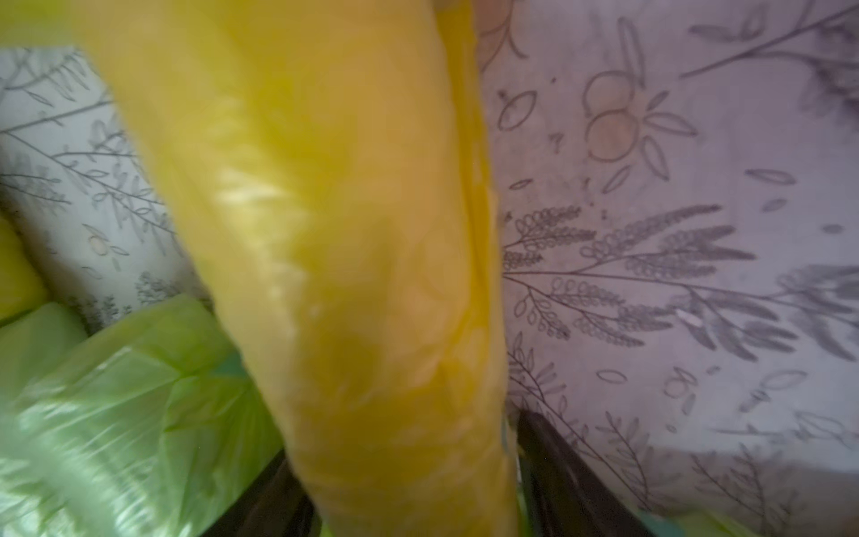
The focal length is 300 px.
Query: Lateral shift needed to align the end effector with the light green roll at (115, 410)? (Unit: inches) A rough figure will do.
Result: left by 3
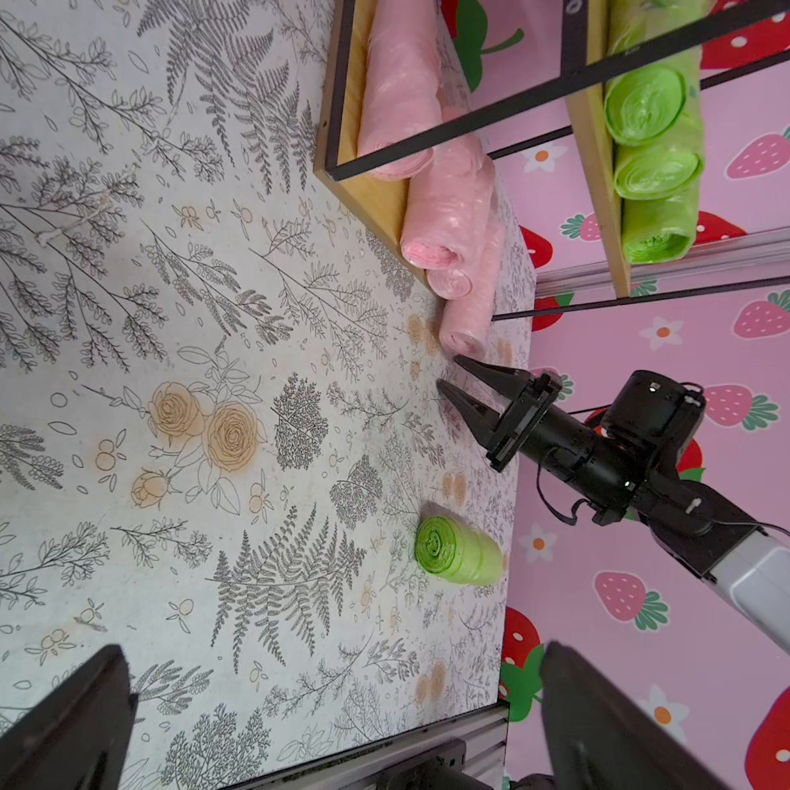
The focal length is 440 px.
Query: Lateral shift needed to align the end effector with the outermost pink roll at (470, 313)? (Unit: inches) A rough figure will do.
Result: right by 5
